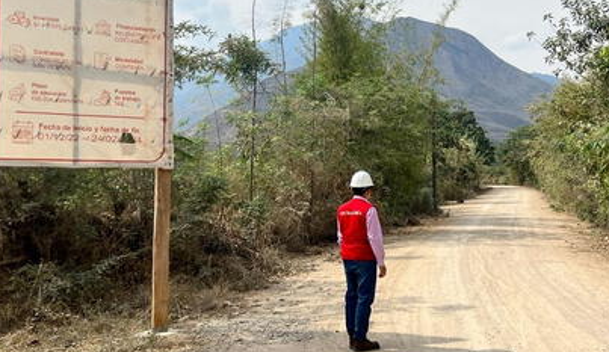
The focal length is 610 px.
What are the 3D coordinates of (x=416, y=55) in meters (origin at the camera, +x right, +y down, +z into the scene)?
(4.02, -4.35, 21.78)

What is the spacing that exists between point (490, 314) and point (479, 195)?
41497mm

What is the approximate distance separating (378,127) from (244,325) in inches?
423

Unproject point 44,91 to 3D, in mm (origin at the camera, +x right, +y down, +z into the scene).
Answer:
(-2496, -813, 5789)

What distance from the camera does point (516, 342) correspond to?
578cm

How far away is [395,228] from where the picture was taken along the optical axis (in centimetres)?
1876

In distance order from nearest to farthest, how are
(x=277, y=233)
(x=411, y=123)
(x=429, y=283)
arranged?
(x=429, y=283), (x=277, y=233), (x=411, y=123)

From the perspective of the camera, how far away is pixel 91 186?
8556 mm

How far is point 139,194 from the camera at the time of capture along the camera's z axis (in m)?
9.07

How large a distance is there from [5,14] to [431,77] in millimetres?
18452

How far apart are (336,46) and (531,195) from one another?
99.7ft

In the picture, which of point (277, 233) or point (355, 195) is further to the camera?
point (277, 233)

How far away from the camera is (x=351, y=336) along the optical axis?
5684 millimetres

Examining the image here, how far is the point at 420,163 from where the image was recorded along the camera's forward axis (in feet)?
63.8

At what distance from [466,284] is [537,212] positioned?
19424mm

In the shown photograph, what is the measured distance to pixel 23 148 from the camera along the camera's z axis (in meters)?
5.70

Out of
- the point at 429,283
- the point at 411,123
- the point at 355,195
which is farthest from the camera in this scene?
the point at 411,123

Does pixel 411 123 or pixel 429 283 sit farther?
pixel 411 123

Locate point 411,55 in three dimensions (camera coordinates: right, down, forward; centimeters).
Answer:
(381, -430, 2152)

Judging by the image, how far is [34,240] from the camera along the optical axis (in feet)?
26.8

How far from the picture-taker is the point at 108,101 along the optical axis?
6.08 metres

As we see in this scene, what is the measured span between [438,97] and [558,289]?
1637 cm
